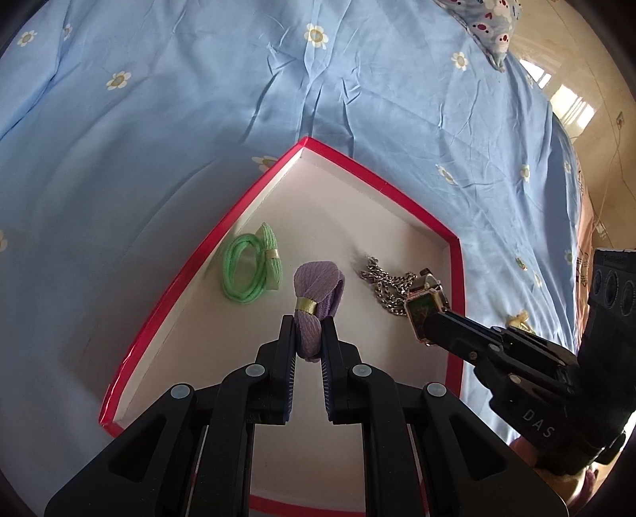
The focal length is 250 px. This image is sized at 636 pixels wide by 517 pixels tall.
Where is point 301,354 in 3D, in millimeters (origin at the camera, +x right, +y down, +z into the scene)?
(-2, 42, 106)

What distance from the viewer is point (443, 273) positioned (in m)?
0.24

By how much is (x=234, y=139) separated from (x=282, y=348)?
24.9 centimetres

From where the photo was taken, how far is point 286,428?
0.395 ft

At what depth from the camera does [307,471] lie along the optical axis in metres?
0.11

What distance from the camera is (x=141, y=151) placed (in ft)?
0.62

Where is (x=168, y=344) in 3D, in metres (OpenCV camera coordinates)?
(-0.080, 0.048, 0.120)

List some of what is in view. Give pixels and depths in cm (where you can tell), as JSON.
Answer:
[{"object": "purple hair tie", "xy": [318, 294]}, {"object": "green hair tie", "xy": [250, 271]}, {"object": "blue flowered bedsheet", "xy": [198, 119], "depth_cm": 24.8}, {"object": "red-rimmed box", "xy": [381, 185], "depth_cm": 24.3}]

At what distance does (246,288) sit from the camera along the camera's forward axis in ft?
0.49

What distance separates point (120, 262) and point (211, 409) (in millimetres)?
122

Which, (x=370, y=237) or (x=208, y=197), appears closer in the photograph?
(x=208, y=197)

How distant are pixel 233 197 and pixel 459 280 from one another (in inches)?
8.92

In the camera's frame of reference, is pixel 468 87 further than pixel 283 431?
Yes

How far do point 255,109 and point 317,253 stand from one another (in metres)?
0.24

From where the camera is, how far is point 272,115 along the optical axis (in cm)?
29.5

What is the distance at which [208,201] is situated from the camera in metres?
0.17

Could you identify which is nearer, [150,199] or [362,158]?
[150,199]

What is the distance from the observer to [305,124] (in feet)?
1.01
